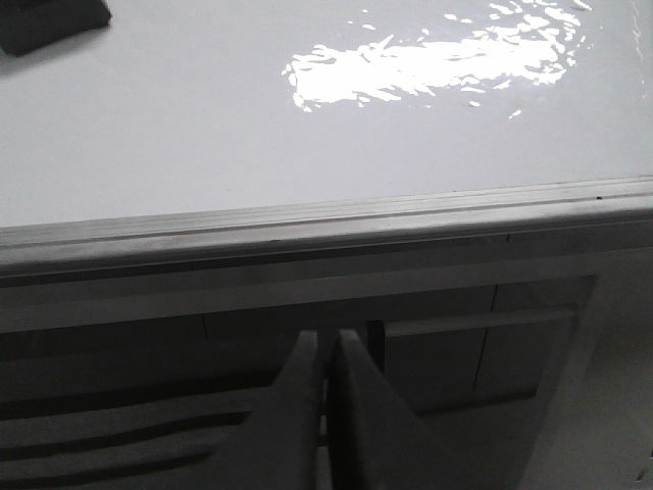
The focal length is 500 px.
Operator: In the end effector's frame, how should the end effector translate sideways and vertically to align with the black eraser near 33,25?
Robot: 13.5 centimetres to the left and 7.6 centimetres up
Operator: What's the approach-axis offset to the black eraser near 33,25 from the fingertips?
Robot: 15.9 centimetres
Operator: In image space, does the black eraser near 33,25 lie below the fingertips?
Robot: no
